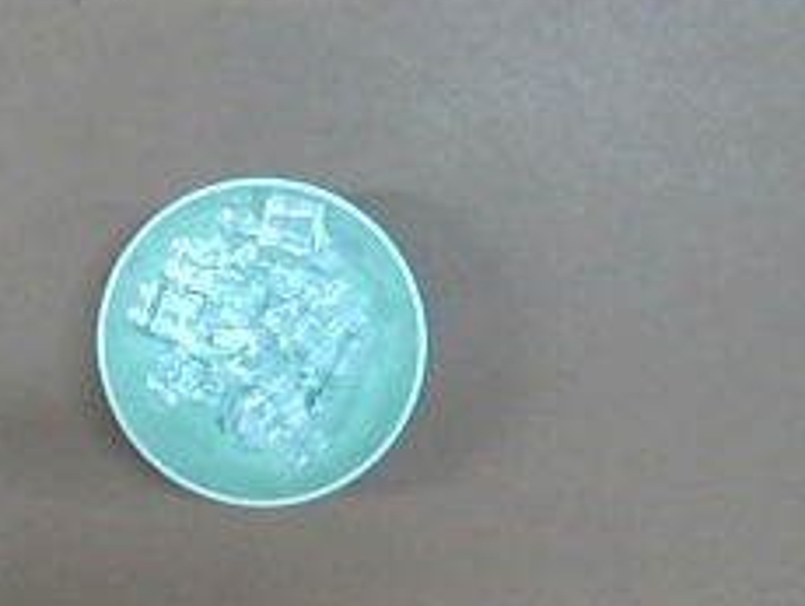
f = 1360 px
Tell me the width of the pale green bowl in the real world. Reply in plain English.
It measures about 135 mm.
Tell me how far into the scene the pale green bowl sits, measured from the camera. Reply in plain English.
About 572 mm from the camera.
